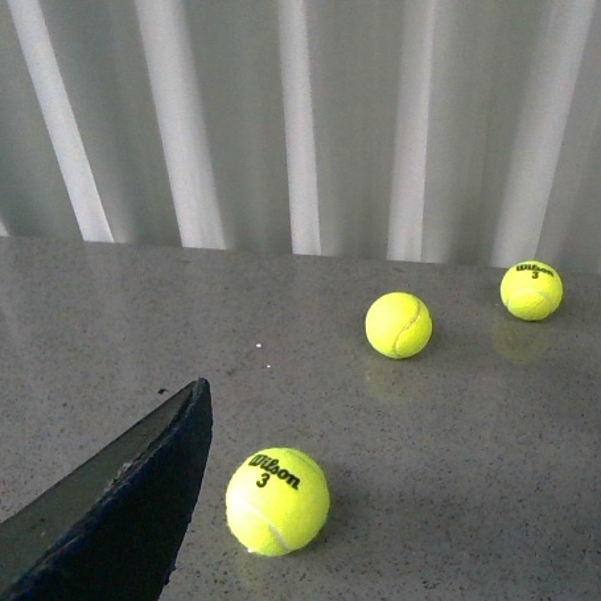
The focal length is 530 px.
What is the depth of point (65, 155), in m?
0.661
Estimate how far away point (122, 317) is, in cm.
57.6
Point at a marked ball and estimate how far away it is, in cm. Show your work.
Position in the image: (531, 284)
Opposite edges: (501, 290), (562, 290)
Apparent size = 562 - 501 = 61 px
Physical size ≈ 6.7 cm
Distance = focal length * physical size / apparent size = 530 * 6.7 / 61 = 58.2 cm
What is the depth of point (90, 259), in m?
0.690
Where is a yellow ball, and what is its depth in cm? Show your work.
Position in the image: (276, 494)
Opposite edges: (278, 448), (278, 555)
Apparent size = 555 - 448 = 107 px
Physical size ≈ 6.4 cm
Distance = focal length * physical size / apparent size = 530 * 6.4 / 107 = 31.7 cm
